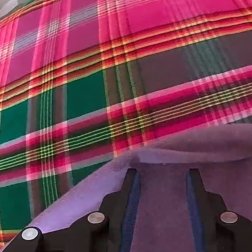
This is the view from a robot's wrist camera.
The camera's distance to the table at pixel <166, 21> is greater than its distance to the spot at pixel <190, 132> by 2.3 inches.
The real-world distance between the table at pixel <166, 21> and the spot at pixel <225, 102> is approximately 3.9 inches.
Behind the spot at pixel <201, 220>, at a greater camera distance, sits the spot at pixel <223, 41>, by 3.5 inches.
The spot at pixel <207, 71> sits 6.2 inches from the camera.
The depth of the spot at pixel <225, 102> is 5.7 inches.
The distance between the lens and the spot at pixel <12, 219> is 6.2 inches.
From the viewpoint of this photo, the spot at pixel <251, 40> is 6.2 inches away.
